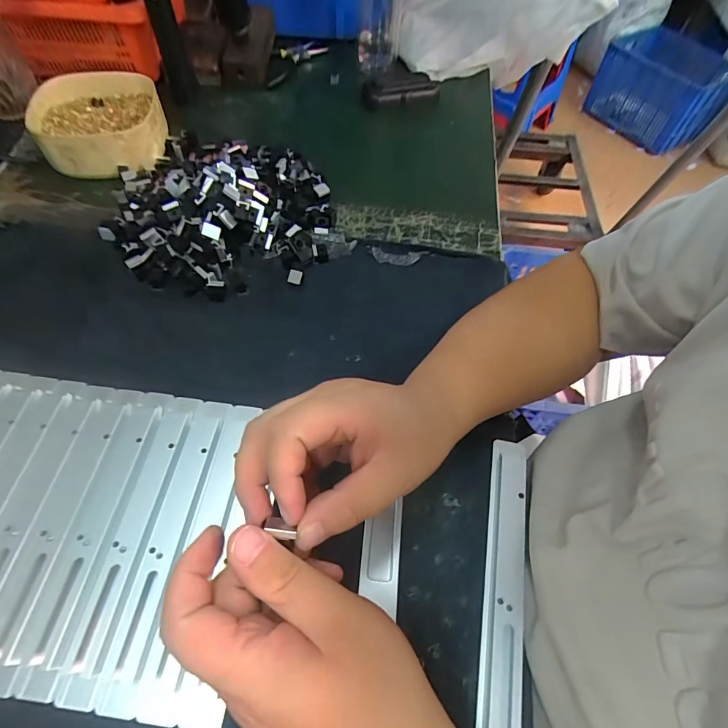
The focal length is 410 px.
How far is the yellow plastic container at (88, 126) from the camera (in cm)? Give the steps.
Edges: (25, 126), (168, 126)
Actual span: about 17.0 cm
Apparent span = 168 - 25 = 143 px
Distance = focal length * actual span / apparent span = 410 * 17.0 / 143 = 48.7 cm
